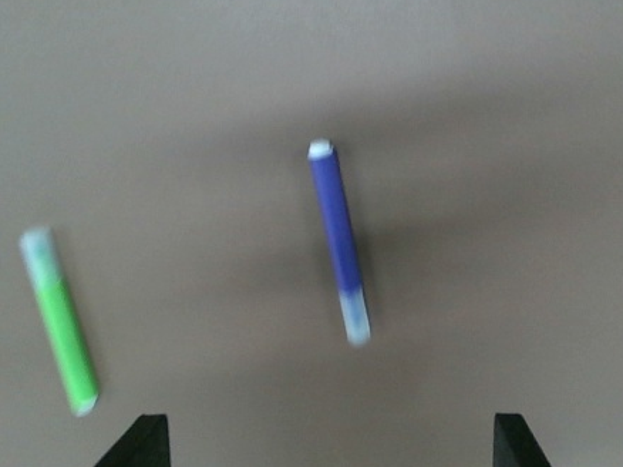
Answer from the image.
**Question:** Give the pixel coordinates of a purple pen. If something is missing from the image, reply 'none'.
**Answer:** x=339, y=245

